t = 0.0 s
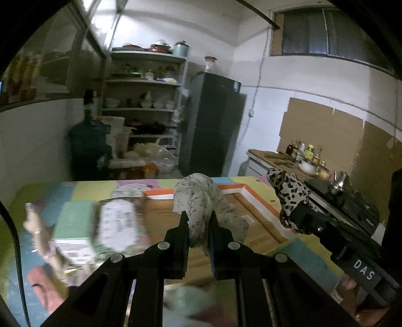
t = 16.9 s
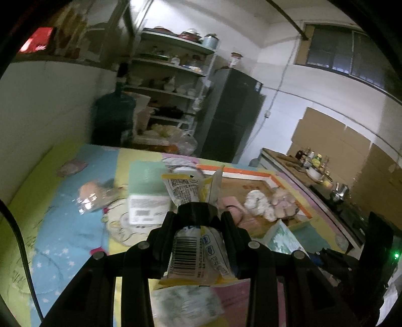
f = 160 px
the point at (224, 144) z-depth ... 7.2 ft.
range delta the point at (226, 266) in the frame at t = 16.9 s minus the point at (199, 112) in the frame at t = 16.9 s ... -6.7 ft.
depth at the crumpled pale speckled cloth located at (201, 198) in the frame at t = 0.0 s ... 0.4 ft.
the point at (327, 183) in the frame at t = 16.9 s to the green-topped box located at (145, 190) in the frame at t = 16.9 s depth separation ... 2.8 ft.
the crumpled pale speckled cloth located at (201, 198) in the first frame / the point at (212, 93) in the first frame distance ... 6.2 ft.
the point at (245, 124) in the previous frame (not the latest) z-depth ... 6.8 ft.
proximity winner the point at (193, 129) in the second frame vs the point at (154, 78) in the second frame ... The point at (154, 78) in the second frame.
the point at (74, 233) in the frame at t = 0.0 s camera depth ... 0.5 ft.
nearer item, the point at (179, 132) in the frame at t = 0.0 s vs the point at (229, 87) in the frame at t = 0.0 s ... The point at (229, 87) in the frame at t = 0.0 s.
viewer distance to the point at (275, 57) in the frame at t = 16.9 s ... 5.5 ft.
